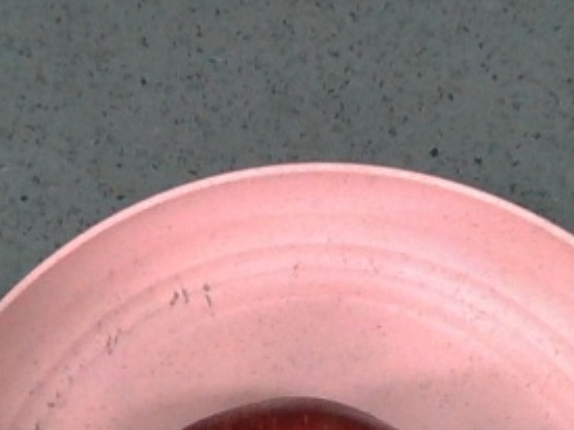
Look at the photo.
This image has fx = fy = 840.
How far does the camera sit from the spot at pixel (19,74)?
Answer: 11.5 inches
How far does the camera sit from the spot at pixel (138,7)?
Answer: 12.2 inches
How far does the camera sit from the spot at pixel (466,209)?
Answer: 9.6 inches
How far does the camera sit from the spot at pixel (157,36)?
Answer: 12.0 inches
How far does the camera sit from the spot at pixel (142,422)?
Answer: 8.9 inches
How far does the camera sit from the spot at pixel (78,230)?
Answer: 10.4 inches
